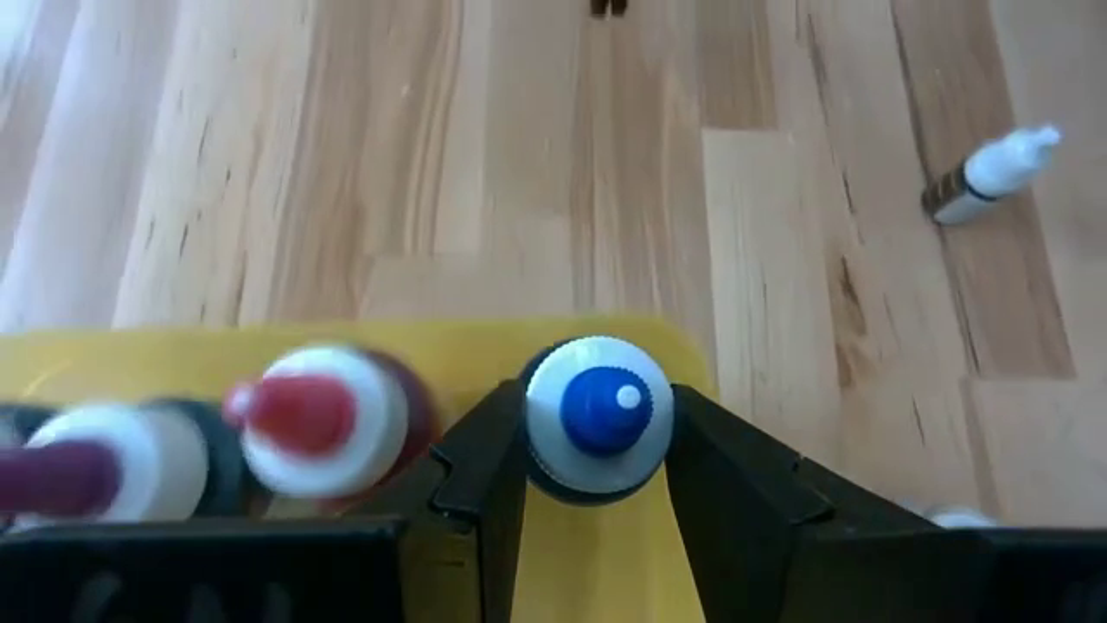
Q1. If the image is revealed gradually from the bottom up, which of the small white-capped bottle at pixel (997, 172) or the cap at pixel (298, 407) appears last?
A1. the small white-capped bottle

Q2. Would the lens need a shorter focus distance for the cap at pixel (298, 407) than for the small white-capped bottle at pixel (997, 172)?
A2. yes

Q3. Looking through the back of a transparency of this image, is the cap at pixel (298, 407) on the right or left of the blue-tipped bottle at pixel (597, 383)?
A3. right

Q4. If the two objects switched spots, which would shift right in the camera's view, the blue-tipped bottle at pixel (597, 383) or the small white-capped bottle at pixel (997, 172)?
A4. the blue-tipped bottle

Q5. Seen from the reverse side of a transparent slide of this photo, which side of the small white-capped bottle at pixel (997, 172) is the cap at pixel (298, 407) on: left or right?
A5. right

